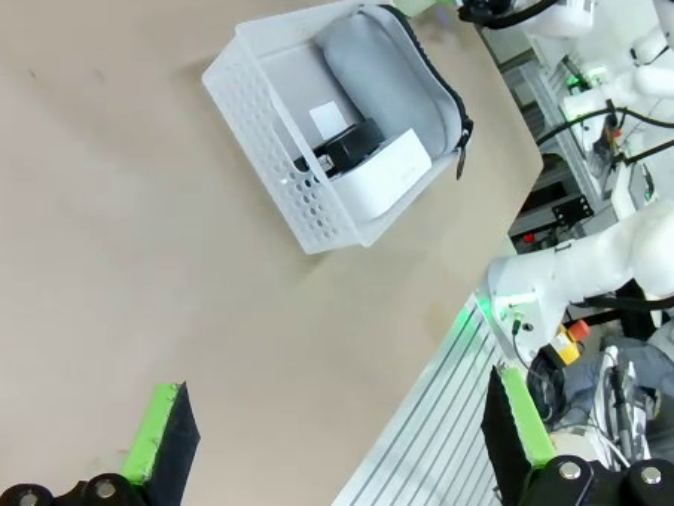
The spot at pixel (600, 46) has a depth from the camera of 249 cm.
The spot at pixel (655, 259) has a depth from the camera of 76 cm.
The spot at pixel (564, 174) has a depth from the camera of 208 cm.
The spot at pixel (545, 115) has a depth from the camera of 185 cm.
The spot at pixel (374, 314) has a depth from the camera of 55 cm.
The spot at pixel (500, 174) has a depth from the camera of 86 cm.
